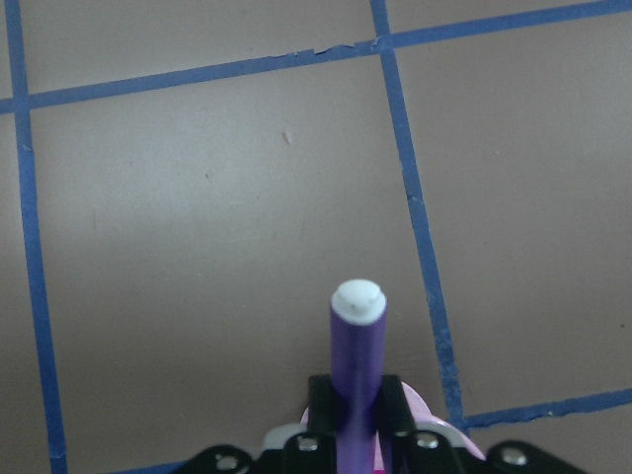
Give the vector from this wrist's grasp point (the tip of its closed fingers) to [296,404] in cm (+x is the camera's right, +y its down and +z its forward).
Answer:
(-2.6, 4.2, 11.4)

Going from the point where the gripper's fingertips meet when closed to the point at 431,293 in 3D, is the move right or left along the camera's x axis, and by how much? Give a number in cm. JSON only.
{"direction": "right", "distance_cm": 5.6}

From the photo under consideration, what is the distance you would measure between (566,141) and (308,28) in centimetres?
18.0

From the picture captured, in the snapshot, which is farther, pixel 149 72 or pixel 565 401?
pixel 149 72

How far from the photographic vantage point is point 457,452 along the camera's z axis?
0.108 metres

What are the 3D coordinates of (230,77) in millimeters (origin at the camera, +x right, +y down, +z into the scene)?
(-57, -104, 296)

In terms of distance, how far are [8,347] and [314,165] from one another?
0.219 m

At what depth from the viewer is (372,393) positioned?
0.457 ft

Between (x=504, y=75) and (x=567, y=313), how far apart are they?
6.09 inches

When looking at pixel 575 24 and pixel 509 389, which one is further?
pixel 575 24

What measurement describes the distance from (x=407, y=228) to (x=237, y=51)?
0.158m

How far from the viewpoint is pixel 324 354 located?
0.910 feet

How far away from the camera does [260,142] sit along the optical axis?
29.1 cm

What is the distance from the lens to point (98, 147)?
11.50 inches

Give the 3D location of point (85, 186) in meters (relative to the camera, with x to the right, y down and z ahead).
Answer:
(-0.148, -0.033, 0.290)

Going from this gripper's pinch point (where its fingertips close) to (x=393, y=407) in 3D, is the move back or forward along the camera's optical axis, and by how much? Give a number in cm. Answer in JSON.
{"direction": "back", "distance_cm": 2.9}

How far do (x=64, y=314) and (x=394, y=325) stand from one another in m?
0.202

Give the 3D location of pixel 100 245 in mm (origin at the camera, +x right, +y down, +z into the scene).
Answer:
(-136, 4, 286)

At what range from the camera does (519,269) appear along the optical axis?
0.923 feet

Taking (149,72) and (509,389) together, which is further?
(149,72)

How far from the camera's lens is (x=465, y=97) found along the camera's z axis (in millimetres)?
293

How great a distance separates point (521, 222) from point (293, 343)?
0.159 m

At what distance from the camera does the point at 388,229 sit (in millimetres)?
285

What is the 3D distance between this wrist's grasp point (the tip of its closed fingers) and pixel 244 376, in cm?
13.2

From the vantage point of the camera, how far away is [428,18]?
0.299 meters
